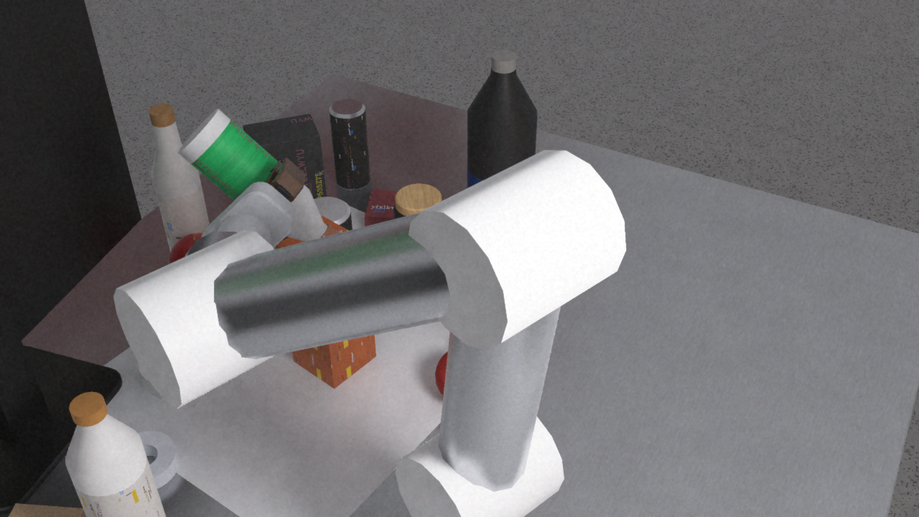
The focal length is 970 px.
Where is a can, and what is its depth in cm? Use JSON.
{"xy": [350, 143], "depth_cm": 143.3}
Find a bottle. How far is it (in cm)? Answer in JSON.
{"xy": [175, 179], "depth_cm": 126.3}
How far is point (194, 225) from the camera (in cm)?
131.5
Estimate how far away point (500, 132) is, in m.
1.183
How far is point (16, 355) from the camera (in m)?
1.059
